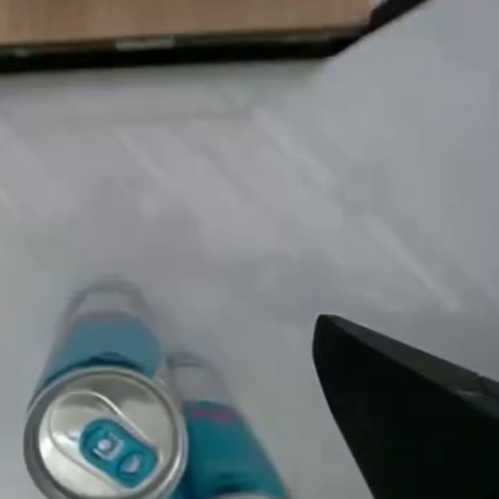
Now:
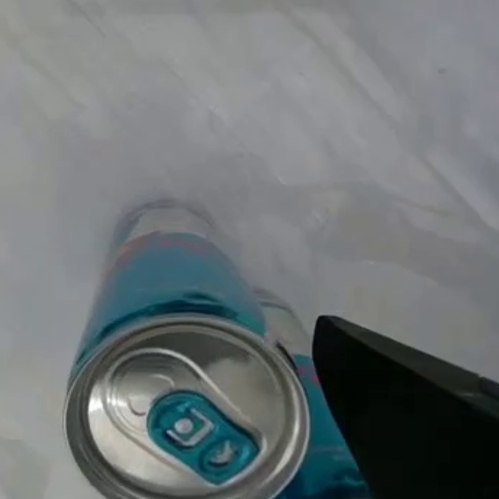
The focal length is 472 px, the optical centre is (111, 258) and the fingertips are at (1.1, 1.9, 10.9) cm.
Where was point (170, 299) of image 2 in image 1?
[92, 356]
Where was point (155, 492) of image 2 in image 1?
[87, 498]
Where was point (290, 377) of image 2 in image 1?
[174, 408]
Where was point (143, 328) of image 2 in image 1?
[76, 375]
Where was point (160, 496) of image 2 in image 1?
out of view
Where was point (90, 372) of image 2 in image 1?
[39, 408]
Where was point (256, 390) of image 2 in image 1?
[152, 418]
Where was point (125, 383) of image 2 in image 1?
[63, 416]
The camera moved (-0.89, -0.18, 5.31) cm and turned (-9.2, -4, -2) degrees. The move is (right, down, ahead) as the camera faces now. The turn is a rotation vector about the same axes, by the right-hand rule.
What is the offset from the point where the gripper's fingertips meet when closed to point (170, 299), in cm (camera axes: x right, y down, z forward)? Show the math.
Same point in image 1: (92, 356)
Lens distortion: small
With the camera's turn undone = (92, 356) rotated by (9.2, 4, 2) degrees = (123, 279)
Shift in x = 123 - 170 = -47 px
Pixels from centre = 123 - 111 = 12 px
Depth = (focal length * move right - pixels from centre * move ahead) / shift = (472 * (-0.89) - 12 * 5.31) / (-47) = (-420.08 - 63.72) / (-47) = -483.8 / (-47) = 10.3 cm
Right of the camera = (x - centre x) * depth / focal length = (170 - 111) * 10.3 / 472 = 1.3 cm
Down from the camera = (y - centre y) * depth / focal length = (299 - 258) * 10.3 / 472 = 0.9 cm
From the fingertips = (right, down, depth) - fingertips = (1.3, 0.9, 10.3) - (1.1, 1.9, 10.9) = (0.2, -1.0, -0.6) cm
Between the fingers? maybe
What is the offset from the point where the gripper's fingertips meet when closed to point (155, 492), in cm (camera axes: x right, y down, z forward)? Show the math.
Same point in image 1: (87, 498)
Lens distortion: small
With the camera's turn undone = (87, 498) rotated by (9.2, 4, 2) degrees = (114, 408)
Shift in y = 408 - 492 = -84 px
Pixels from centre = 408 - 258 = 150 px
Depth = (focal length * move down - pixels from centre * move ahead) / shift = (472 * (-0.18) - 150 * 5.31) / (-84) = (-84.96 - 796.5) / (-84) = -881.46 / (-84) = 10.5 cm
Right of the camera = (x - centre x) * depth / focal length = (155 - 111) * 10.5 / 472 = 1.0 cm
Down from the camera = (y - centre y) * depth / focal length = (492 - 258) * 10.5 / 472 = 5.2 cm
From the fingertips = (right, down, depth) - fingertips = (1.0, 5.2, 10.5) - (1.1, 1.9, 10.9) = (-0.1, 3.3, -0.4) cm
Between the fingers? no
